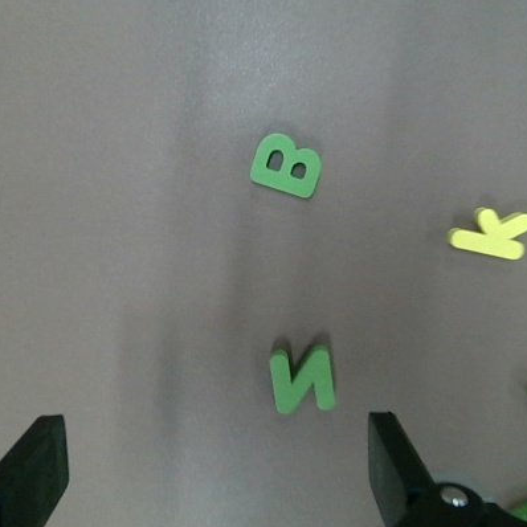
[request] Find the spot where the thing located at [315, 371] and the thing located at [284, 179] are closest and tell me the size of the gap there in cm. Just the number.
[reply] 7
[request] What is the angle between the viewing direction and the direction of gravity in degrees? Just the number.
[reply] 12
